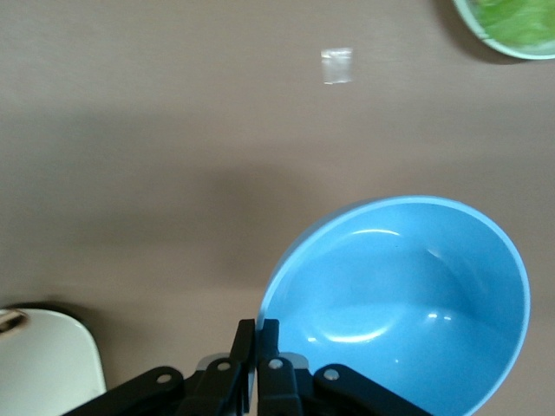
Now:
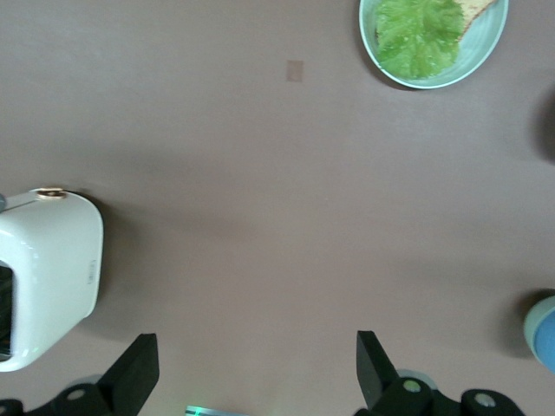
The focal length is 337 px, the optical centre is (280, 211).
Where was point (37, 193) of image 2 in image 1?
out of view
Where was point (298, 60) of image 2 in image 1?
[342, 47]
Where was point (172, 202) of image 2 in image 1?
[185, 289]
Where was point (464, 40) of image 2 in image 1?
out of view
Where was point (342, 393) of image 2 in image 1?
out of view
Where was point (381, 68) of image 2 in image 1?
[487, 36]
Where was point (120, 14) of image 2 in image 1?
[28, 22]
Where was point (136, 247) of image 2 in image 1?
[148, 353]
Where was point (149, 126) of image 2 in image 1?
[126, 192]
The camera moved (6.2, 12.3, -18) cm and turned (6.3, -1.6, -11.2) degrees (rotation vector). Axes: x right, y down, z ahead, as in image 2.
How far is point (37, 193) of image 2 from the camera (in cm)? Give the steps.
Same point in image 1: out of view, so can't triangulate
Estimated depth ≈ 50.7 cm
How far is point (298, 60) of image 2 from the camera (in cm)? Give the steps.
Same point in image 1: (342, 47)
Lens distortion: small
With the camera's turn undone = (342, 47) rotated by (-6.3, 1.6, 11.2) degrees = (375, 105)
Parallax in x = 375 - 298 = 77 px
Pixels from centre = 375 - 280 = 95 px
Depth = (focal length · move right - pixels from centre · move ahead) / parallax = (337 · 6.2 - 95 · (-18)) / 77 = (2089.4 - (-1710)) / 77 = 3799.4 / 77 = 49.3 cm
